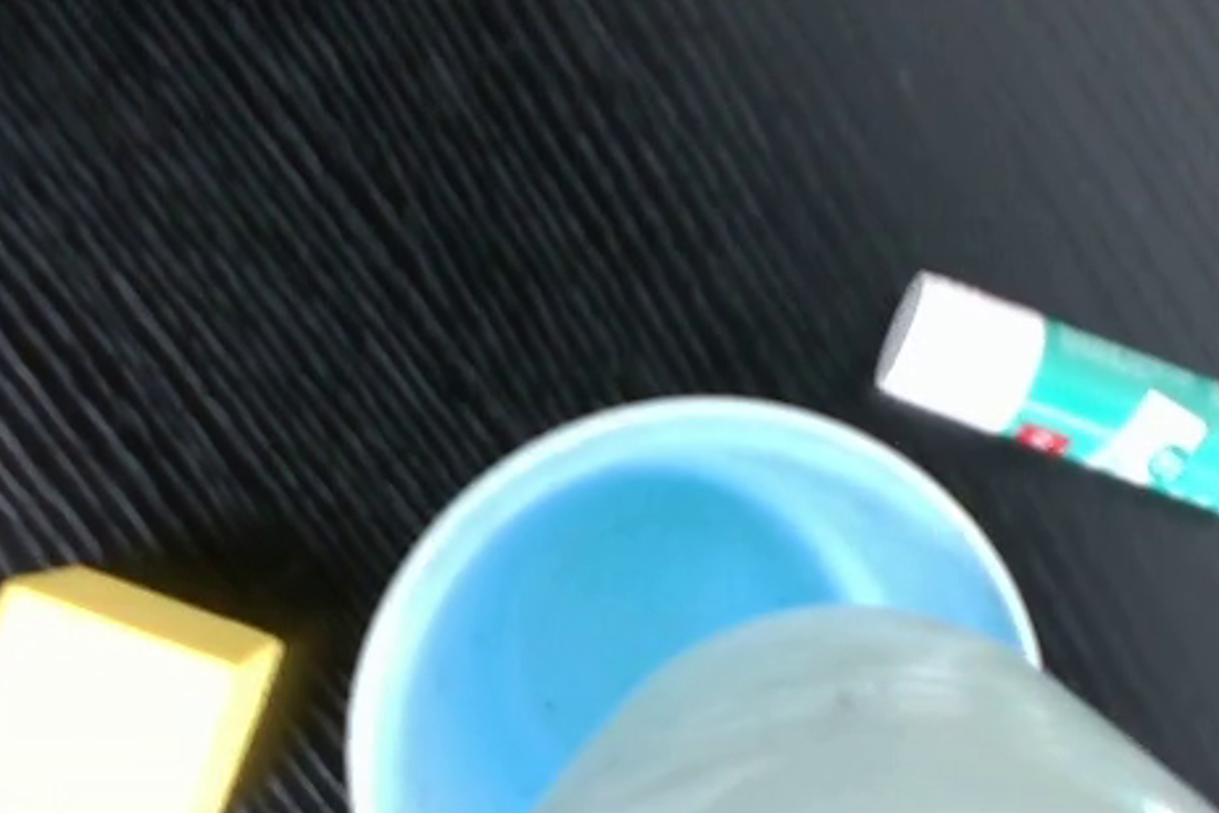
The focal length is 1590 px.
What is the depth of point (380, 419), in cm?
27.6
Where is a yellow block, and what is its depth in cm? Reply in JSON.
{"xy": [114, 698], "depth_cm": 24.6}
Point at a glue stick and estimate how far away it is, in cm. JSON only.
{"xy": [980, 361], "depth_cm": 26.7}
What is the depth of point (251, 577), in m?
0.278
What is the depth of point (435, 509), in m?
0.279
